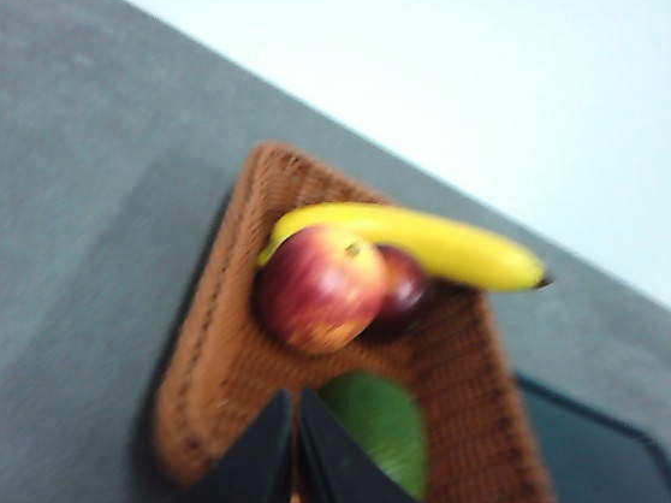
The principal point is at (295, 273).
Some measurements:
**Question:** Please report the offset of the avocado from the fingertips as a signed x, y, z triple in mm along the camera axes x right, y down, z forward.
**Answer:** [38, 40, 121]

